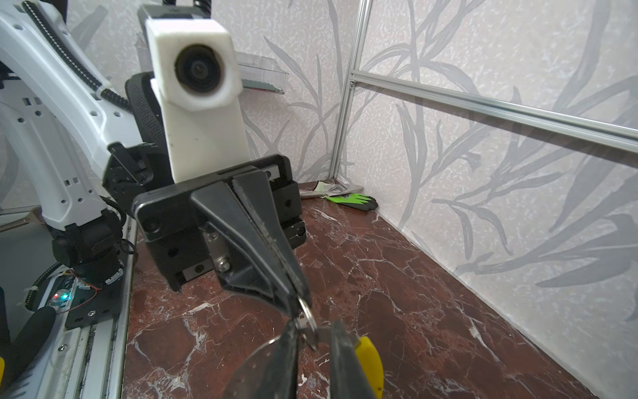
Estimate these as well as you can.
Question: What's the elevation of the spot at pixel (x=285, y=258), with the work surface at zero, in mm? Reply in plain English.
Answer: Relative to the work surface, the height of the spot at pixel (x=285, y=258) is 340 mm.

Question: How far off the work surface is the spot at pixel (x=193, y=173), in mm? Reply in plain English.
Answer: The spot at pixel (x=193, y=173) is 343 mm above the work surface.

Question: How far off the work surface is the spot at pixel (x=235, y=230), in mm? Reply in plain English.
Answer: The spot at pixel (x=235, y=230) is 341 mm above the work surface.

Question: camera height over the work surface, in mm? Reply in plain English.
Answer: The camera is 412 mm above the work surface.

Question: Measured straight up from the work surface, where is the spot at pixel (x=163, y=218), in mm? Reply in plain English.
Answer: Measured up from the work surface, the spot at pixel (x=163, y=218) is at 332 mm.

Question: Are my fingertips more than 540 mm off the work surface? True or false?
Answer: False.

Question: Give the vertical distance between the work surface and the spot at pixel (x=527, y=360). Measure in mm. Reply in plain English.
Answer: Measured up from the work surface, the spot at pixel (x=527, y=360) is at 0 mm.

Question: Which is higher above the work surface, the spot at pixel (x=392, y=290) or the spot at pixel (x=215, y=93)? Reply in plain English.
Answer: The one that's higher is the spot at pixel (x=215, y=93).

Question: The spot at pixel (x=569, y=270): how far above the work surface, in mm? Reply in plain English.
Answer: Relative to the work surface, the height of the spot at pixel (x=569, y=270) is 149 mm.

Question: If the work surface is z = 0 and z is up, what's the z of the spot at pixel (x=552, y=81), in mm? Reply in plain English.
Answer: Measured up from the work surface, the spot at pixel (x=552, y=81) is at 440 mm.

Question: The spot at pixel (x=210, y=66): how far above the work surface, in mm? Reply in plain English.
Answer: Measured up from the work surface, the spot at pixel (x=210, y=66) is at 403 mm.

